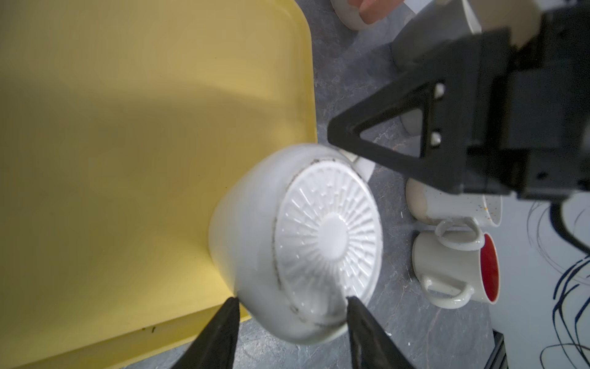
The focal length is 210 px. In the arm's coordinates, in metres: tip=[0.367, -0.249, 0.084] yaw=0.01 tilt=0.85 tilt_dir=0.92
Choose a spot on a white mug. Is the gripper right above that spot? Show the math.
White mug: pixel (296, 243)
Going straight down, the gripper lands at: (291, 307)
Gap right in the image ≈ -0.007 m (measured parallel to the ground, though from here the point appears right of the landing spot)
Gap up in the image ≈ 0.028 m
Image right, in the arm's axes = (cos(yaw), sin(yaw)) = (cos(0.01), sin(0.01)) = (1.000, 0.010)
Image up, in the arm's axes = (-sin(yaw), cos(yaw)) = (-0.010, 1.000)
Move = gap right × image right + gap up × image up = -0.007 × (1.000, 0.010) + 0.028 × (-0.010, 1.000) = (-0.007, 0.028) m
Target = tip + move = (0.367, -0.249) + (-0.007, 0.028) = (0.360, -0.221) m
Distance to move = √((-0.007)² + 0.028²) = 0.029 m
Lined up (within 0.02 m)? 0.029 ≥ 0.02, so no
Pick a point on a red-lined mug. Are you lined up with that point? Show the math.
Red-lined mug: pixel (459, 268)
Going straight down, the gripper lands at: (291, 307)
Gap right in the image ≈ 0.269 m
Gap up in the image ≈ -0.016 m (measured parallel to the ground, though from here the point appears above the landing spot)
Image right, in the arm's axes = (cos(yaw), sin(yaw)) = (cos(0.01), sin(0.01)) = (1.000, 0.010)
Image up, in the arm's axes = (-sin(yaw), cos(yaw)) = (-0.010, 1.000)
Move = gap right × image right + gap up × image up = 0.269 × (1.000, 0.010) + (-0.016) × (-0.010, 1.000) = (0.269, -0.013) m
Target = tip + move = (0.367, -0.249) + (0.269, -0.013) = (0.636, -0.262) m
Distance to move = √(0.269² + (-0.013)²) = 0.269 m
Lined up (within 0.02 m)? 0.269 ≥ 0.02, so no
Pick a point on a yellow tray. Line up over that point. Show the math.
Yellow tray: pixel (127, 160)
Going straight down, the gripper lands at: (291, 307)
Gap right in the image ≈ -0.069 m
Gap up in the image ≈ 0.073 m
Image right, in the arm's axes = (cos(yaw), sin(yaw)) = (cos(0.01), sin(0.01)) = (1.000, 0.010)
Image up, in the arm's axes = (-sin(yaw), cos(yaw)) = (-0.010, 1.000)
Move = gap right × image right + gap up × image up = -0.069 × (1.000, 0.010) + 0.073 × (-0.010, 1.000) = (-0.070, 0.072) m
Target = tip + move = (0.367, -0.249) + (-0.070, 0.072) = (0.297, -0.177) m
Distance to move = √((-0.070)² + 0.072²) = 0.100 m
Already lined up (within 0.02 m)? 0.100 ≥ 0.02, so no
